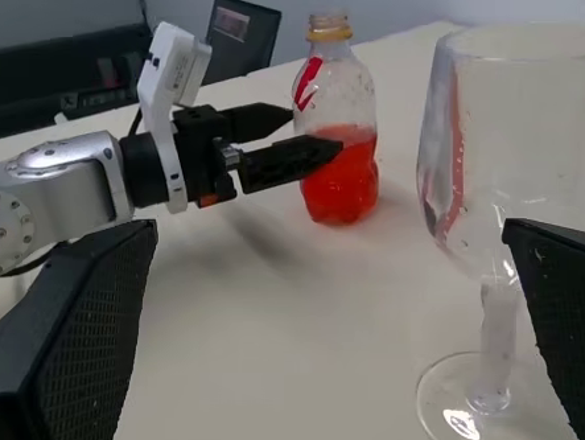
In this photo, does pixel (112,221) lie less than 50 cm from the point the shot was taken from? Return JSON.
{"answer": true}

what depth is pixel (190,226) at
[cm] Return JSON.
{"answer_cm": 41.6}

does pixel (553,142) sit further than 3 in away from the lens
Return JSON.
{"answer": true}

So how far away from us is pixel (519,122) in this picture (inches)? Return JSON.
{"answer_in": 6.1}

